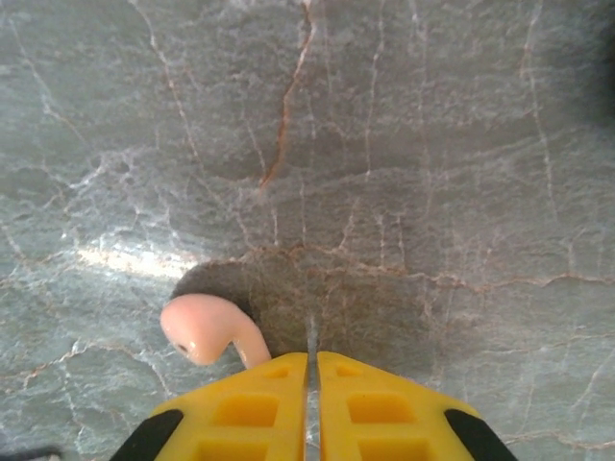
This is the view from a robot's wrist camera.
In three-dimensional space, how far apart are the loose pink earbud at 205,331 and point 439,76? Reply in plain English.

Between the loose pink earbud at 205,331 and point 439,76, the distance is 6.7 centimetres.

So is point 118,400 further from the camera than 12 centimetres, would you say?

Nope.

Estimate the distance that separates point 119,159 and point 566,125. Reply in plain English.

Point 566,125 lies at a distance from point 119,159 of about 8.5 centimetres.

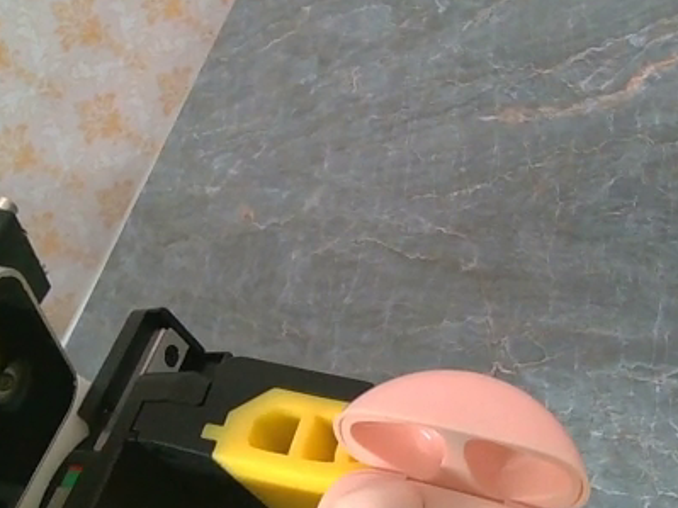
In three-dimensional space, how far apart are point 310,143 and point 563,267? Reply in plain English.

Between point 310,143 and point 563,267, the distance is 24.9 centimetres.

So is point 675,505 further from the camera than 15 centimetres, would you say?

Yep.

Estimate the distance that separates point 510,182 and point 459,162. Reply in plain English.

Point 459,162 lies at a distance from point 510,182 of about 4.4 centimetres.

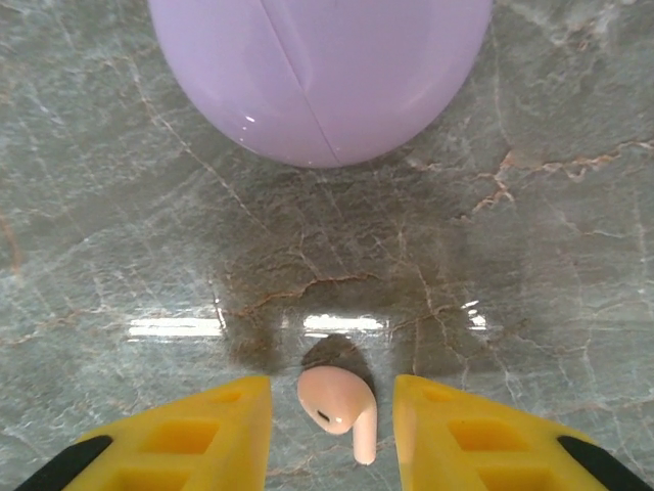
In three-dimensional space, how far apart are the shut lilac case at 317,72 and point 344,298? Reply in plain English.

Between the shut lilac case at 317,72 and point 344,298, the distance is 5.1 centimetres.

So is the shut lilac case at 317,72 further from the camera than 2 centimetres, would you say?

Yep.

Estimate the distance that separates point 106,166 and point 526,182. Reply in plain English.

Point 526,182 lies at a distance from point 106,166 of about 8.6 centimetres.

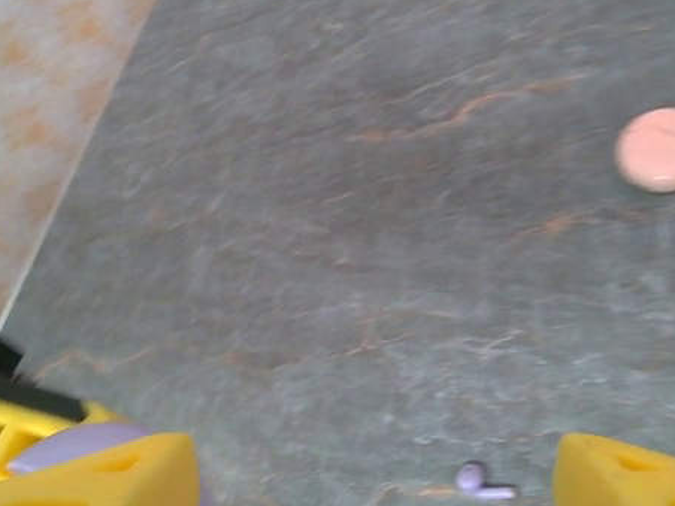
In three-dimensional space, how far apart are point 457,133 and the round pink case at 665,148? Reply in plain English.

Between point 457,133 and the round pink case at 665,148, the distance is 14.3 centimetres.

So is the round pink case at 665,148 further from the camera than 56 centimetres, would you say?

Nope.

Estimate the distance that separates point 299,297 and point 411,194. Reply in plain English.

Point 411,194 lies at a distance from point 299,297 of about 11.7 centimetres.

